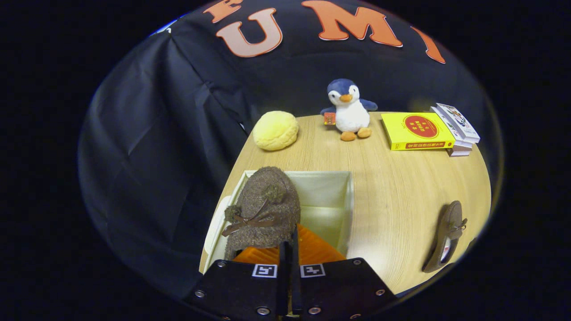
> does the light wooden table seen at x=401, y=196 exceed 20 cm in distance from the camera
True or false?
true
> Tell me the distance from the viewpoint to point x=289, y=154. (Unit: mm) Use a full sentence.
From where the picture was taken, point x=289, y=154 is about 501 mm away.
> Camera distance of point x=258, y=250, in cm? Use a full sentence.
Along the camera's viewing axis, point x=258, y=250 is 9.0 cm out.
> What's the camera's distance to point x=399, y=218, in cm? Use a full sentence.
The depth of point x=399, y=218 is 25.3 cm.
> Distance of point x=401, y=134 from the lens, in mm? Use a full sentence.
From where the picture was taken, point x=401, y=134 is about 347 mm away.
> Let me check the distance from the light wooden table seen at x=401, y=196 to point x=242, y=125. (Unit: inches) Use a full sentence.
The direct distance between the light wooden table seen at x=401, y=196 and point x=242, y=125 works out to 35.6 in.
